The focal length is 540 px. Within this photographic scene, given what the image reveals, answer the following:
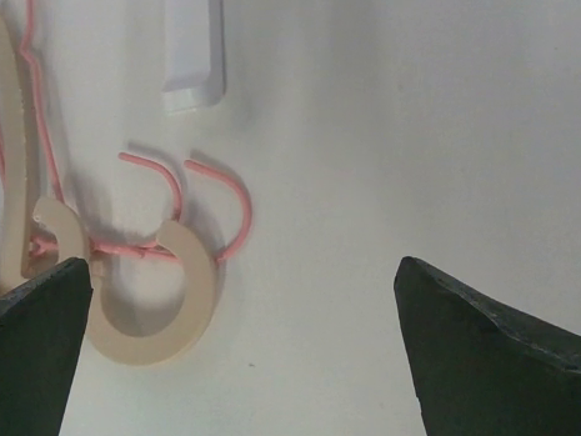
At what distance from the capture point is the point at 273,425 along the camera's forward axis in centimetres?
25.9

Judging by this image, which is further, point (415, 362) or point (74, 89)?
point (74, 89)

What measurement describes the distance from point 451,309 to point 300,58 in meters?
0.226

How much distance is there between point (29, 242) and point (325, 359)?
181 millimetres

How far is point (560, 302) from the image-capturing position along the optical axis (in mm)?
248

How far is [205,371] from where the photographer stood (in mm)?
272

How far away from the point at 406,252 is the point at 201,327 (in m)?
0.107

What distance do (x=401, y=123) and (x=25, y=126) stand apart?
0.227 meters

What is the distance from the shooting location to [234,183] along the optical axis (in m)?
0.294

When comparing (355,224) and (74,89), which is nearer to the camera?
(355,224)

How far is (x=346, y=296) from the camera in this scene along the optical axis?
26.7 centimetres

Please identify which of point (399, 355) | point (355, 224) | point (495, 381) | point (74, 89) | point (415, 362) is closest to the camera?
point (495, 381)

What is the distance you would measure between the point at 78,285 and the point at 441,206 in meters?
0.188

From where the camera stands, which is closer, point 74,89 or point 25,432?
point 25,432

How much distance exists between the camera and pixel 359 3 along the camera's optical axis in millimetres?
310

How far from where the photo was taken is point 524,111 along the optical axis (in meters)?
0.274

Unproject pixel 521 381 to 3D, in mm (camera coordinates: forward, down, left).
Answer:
(86, 25, -35)

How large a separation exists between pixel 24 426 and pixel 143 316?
0.188 metres

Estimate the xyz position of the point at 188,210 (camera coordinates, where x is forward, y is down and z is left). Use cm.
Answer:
(29.8, -0.4, 5.8)

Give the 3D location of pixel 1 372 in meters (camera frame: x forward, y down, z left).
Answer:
(0.092, 0.027, 0.051)

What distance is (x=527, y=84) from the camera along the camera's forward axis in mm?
277

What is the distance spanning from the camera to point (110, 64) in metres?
0.337

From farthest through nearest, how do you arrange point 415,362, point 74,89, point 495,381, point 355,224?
point 74,89, point 355,224, point 415,362, point 495,381
